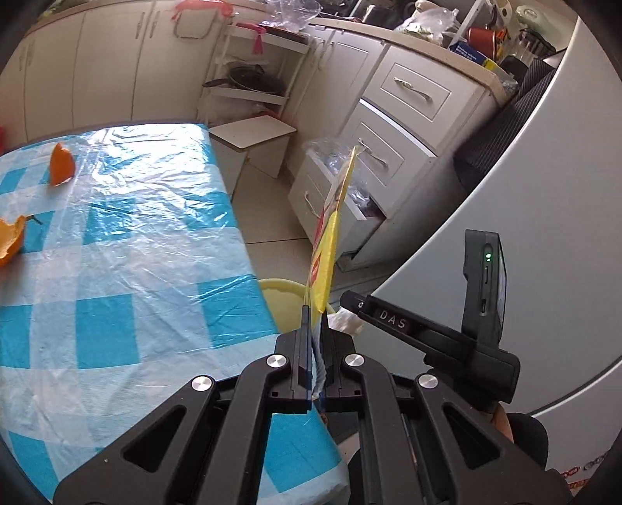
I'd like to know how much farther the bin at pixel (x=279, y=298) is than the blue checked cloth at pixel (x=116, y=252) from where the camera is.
27.9 centimeters.
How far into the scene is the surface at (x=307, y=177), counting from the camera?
74.1 centimeters.
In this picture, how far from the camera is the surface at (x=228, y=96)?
80.3 centimeters.
